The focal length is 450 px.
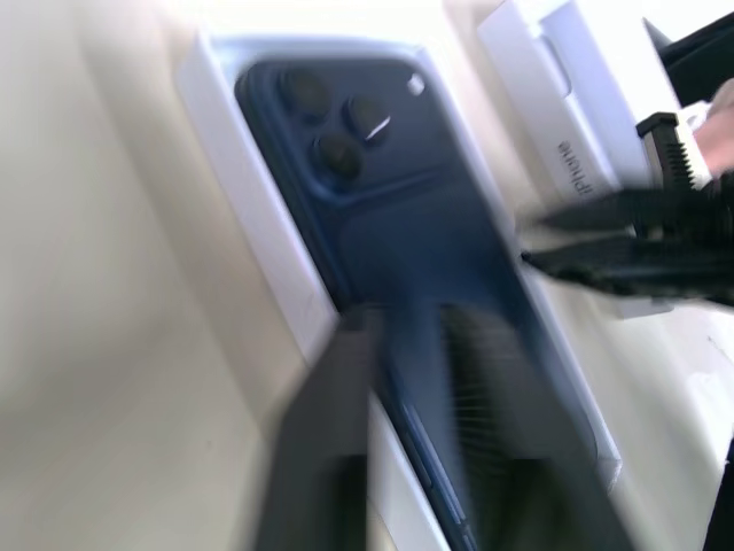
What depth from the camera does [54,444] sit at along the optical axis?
0.268ft

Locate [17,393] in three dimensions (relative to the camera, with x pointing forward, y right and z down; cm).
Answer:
(8.0, -6.3, 2.1)

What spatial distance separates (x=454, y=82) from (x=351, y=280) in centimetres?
13.3

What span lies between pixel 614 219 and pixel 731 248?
3.8 cm

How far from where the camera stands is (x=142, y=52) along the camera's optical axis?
0.377ft

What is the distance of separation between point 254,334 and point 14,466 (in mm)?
52

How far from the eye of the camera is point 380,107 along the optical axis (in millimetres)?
149

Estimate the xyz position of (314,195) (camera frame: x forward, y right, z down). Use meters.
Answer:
(0.124, -0.014, -0.022)

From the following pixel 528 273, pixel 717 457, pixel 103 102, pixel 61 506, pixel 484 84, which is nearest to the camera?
pixel 61 506

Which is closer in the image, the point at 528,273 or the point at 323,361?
the point at 323,361

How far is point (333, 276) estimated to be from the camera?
0.120 m

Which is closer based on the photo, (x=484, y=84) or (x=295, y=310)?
(x=295, y=310)

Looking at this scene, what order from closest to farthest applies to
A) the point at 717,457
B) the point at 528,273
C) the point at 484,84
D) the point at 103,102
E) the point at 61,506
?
1. the point at 61,506
2. the point at 103,102
3. the point at 528,273
4. the point at 484,84
5. the point at 717,457

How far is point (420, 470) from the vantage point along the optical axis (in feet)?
0.378

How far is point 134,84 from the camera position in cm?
11.1

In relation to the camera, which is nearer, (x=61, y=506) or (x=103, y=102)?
(x=61, y=506)

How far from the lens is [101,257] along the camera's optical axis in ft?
0.312

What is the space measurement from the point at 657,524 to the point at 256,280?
0.748ft

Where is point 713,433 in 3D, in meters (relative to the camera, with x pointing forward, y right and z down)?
(0.292, 0.228, 0.102)

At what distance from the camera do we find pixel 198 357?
103 mm

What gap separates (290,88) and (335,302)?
0.062 metres

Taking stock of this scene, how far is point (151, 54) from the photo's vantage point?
11.6 cm
